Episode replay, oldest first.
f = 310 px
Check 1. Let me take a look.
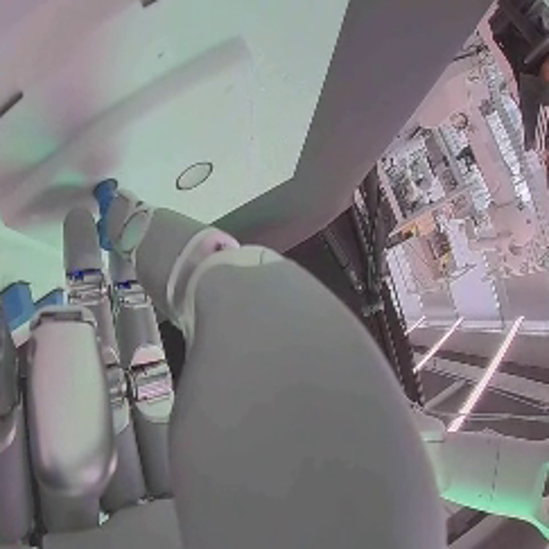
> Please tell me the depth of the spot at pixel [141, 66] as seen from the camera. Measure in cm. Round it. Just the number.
8
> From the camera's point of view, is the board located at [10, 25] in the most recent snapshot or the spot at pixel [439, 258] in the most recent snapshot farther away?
spot at pixel [439, 258] in the most recent snapshot
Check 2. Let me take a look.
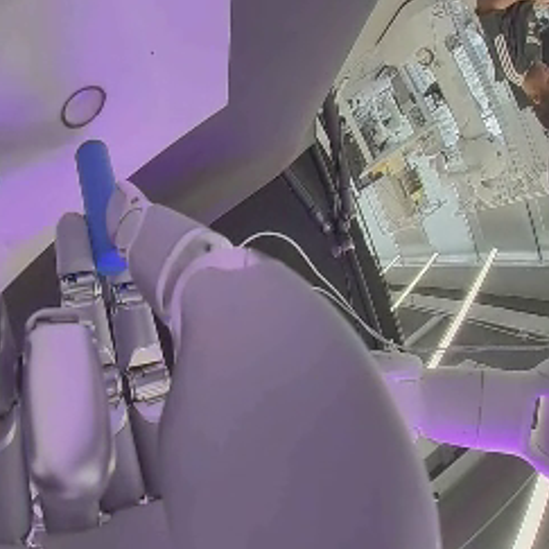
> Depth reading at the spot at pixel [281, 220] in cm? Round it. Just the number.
70
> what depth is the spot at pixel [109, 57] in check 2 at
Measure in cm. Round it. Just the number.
10
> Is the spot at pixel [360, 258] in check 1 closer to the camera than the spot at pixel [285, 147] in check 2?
Nope.
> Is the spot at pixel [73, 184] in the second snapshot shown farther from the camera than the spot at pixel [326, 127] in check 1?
Nope.
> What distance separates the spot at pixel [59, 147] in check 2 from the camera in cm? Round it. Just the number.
12
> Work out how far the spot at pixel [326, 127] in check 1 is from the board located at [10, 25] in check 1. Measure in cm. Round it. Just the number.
20
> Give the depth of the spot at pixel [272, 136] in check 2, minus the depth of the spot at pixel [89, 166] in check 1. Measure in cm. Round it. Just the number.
29
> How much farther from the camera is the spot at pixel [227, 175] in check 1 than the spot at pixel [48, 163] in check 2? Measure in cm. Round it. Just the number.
7
